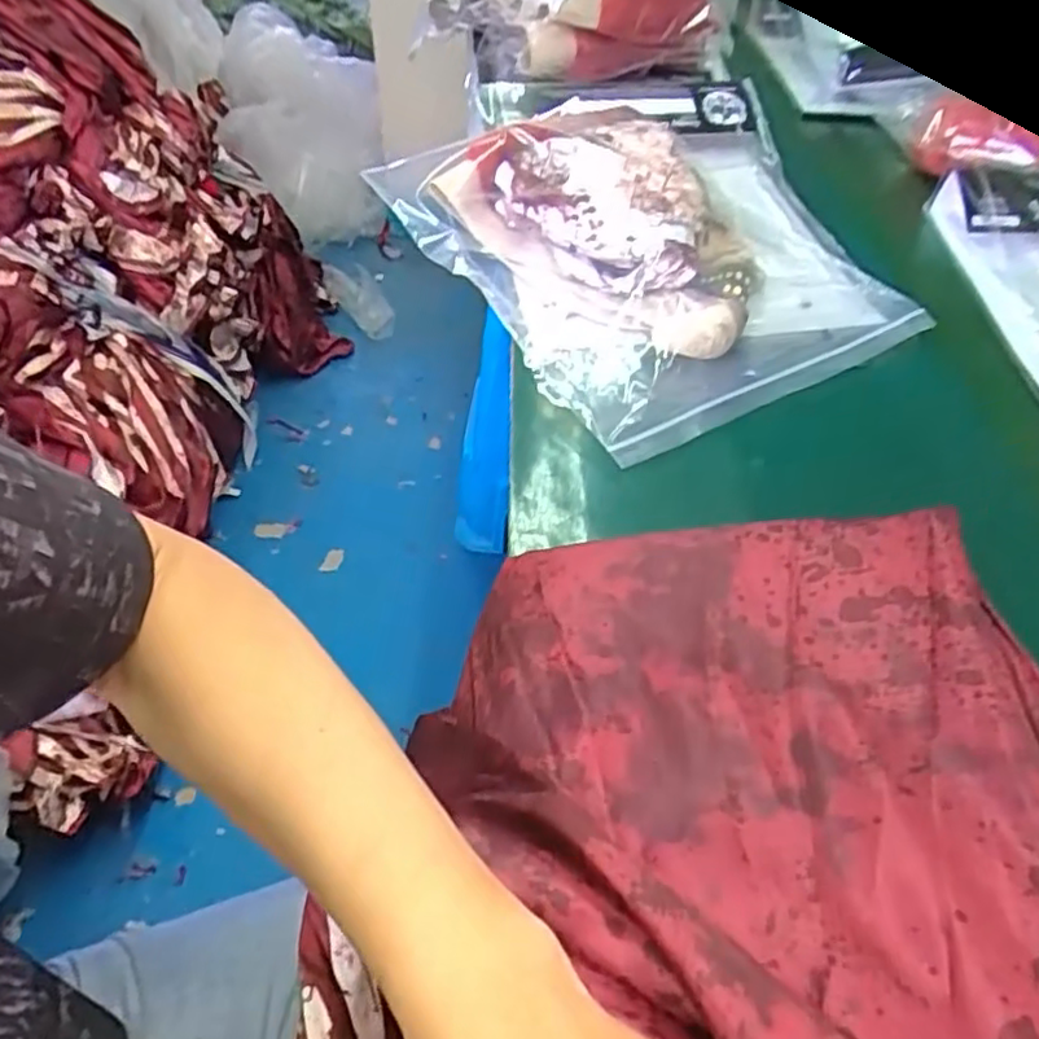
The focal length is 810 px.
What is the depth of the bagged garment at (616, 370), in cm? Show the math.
Opposite edges: (365, 172), (929, 327)
Actual size: about 48.8 cm
Size in pixels = sqrt((929 - 365)^2 + (327 - 172)^2) = 585 px
Distance from the camera = focal length * actual size / size in pixels = 810 * 48.8 / 585 = 67.6 cm
